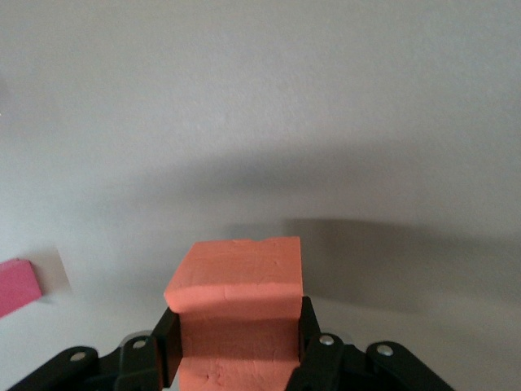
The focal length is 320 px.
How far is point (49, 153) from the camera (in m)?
0.358
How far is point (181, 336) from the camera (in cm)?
14.1
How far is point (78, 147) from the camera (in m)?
0.332
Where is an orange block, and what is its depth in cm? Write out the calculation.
Location: (234, 291)
Opposite edges: (180, 319), (300, 313)
Size in pixels = √((300 − 180)² + (319 − 313)²) = 120 px
Real size ≈ 5.2 cm
Depth = focal length × real size / size in pixels = 320 × 5.2 / 120 = 13.9 cm
